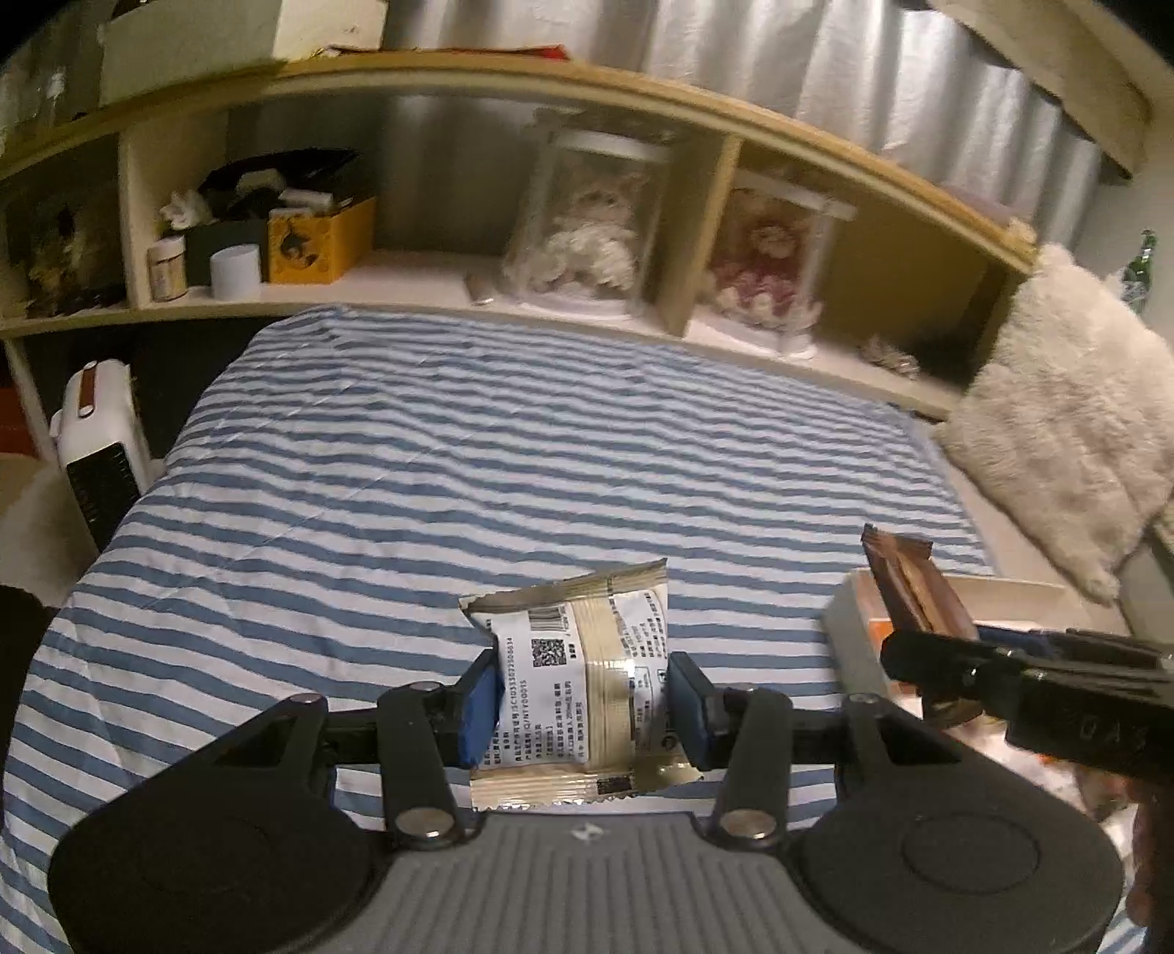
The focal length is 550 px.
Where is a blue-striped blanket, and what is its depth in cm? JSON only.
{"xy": [368, 472], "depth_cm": 36.0}
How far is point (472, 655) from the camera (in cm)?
29.2
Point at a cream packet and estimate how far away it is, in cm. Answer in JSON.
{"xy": [585, 730], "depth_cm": 13.2}
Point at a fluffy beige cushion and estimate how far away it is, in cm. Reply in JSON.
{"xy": [1045, 405], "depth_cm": 49.5}
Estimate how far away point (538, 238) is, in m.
0.552
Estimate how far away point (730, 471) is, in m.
0.466
